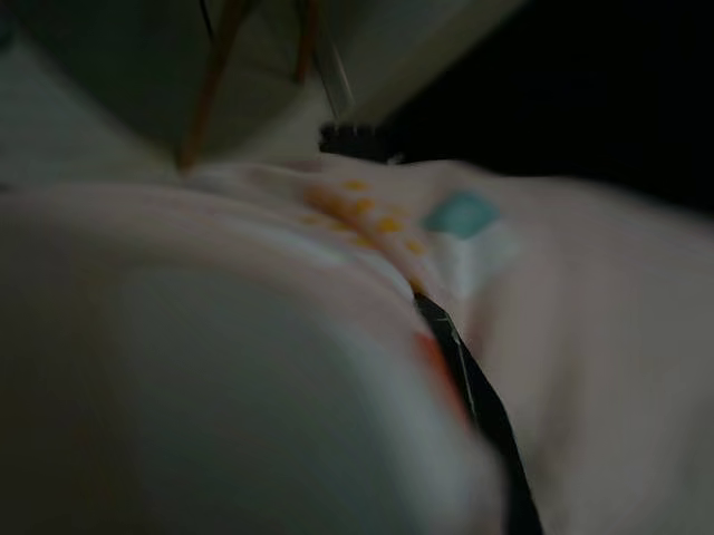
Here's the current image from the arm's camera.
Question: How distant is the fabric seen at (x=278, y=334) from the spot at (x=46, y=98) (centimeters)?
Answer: 101.9 cm

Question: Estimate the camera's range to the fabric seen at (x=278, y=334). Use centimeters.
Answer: 7.3 cm

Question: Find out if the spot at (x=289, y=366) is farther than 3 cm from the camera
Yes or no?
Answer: yes

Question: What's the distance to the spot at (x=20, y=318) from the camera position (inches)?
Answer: 3.0 in

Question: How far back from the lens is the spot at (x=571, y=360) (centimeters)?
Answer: 10.6 cm

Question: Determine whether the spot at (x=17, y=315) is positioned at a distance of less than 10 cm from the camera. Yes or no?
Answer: yes

